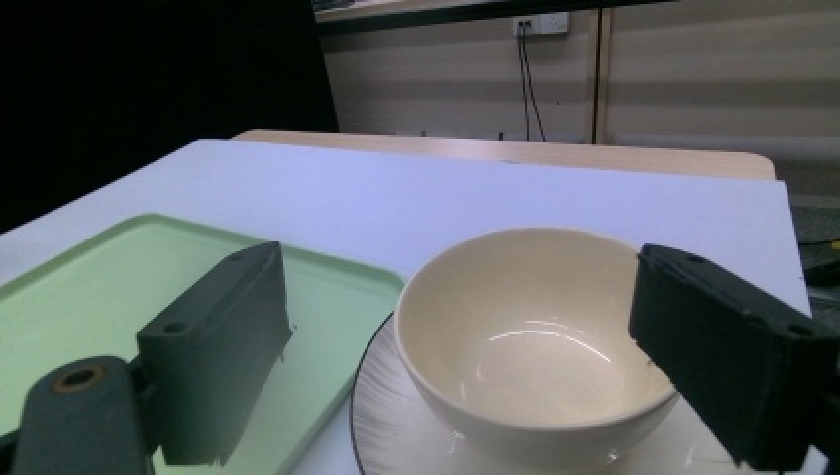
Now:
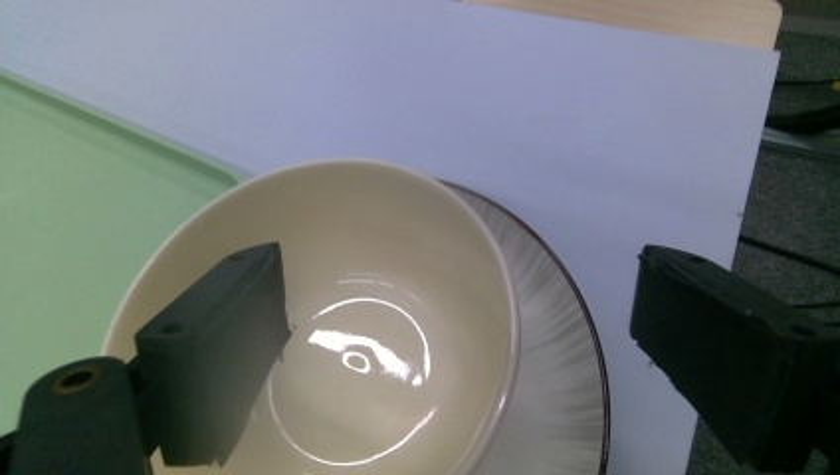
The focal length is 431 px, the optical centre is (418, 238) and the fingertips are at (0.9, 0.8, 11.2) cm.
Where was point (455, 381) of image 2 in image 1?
[628, 385]
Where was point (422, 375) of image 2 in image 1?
[601, 384]
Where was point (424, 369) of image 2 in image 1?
[602, 380]
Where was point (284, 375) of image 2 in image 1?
[477, 389]
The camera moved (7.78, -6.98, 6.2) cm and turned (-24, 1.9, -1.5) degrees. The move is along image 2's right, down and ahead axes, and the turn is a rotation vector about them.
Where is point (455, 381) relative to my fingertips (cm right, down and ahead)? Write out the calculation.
In image 1: (628, 385)
Lens distortion: small
With the camera's turn undone = (628, 385) rotated by (24, -1.9, 1.5) degrees = (599, 203)
Parallax in y = 203 - 381 = -178 px
Pixels from centre = 203 - 238 = -35 px
Depth = (focal length * move down - pixels from centre * move ahead) / parallax = (431 * (-6.98) - (-35) * 6.2) / (-178) = (-3008.38 - (-217)) / (-178) = -2791.38 / (-178) = 15.7 cm
Right of the camera = (x - centre x) * depth / focal length = (455 - 418) * 15.7 / 431 = 1.3 cm
Down from the camera = (y - centre y) * depth / focal length = (381 - 238) * 15.7 / 431 = 5.2 cm
From the fingertips = (right, down, depth) - fingertips = (1.3, 5.2, 15.7) - (0.9, 0.8, 11.2) = (0.4, 4.4, 4.5) cm
Is that point where the fingertips would close? no
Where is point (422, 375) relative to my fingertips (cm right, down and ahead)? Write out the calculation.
In image 1: (601, 384)
Lens distortion: small
With the camera's turn undone = (601, 384) rotated by (24, -1.9, 1.5) degrees = (574, 202)
Parallax in y = 202 - 375 = -173 px
Pixels from centre = 202 - 238 = -36 px
Depth = (focal length * move down - pixels from centre * move ahead) / parallax = (431 * (-6.98) - (-36) * 6.2) / (-173) = (-3008.38 - (-223.2)) / (-173) = -2785.18 / (-173) = 16.1 cm
Right of the camera = (x - centre x) * depth / focal length = (422 - 418) * 16.1 / 431 = 0.1 cm
Down from the camera = (y - centre y) * depth / focal length = (375 - 238) * 16.1 / 431 = 5.1 cm
From the fingertips = (right, down, depth) - fingertips = (0.1, 5.1, 16.1) - (0.9, 0.8, 11.2) = (-0.8, 4.3, 4.9) cm
Is that point where the fingertips would close? no
